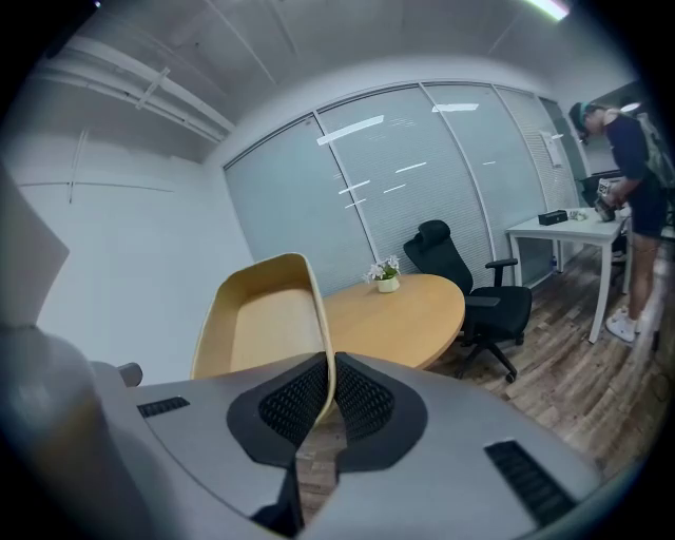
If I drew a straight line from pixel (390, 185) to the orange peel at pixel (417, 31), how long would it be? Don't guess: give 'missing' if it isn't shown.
missing
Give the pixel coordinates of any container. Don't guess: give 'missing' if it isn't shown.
(265, 328)
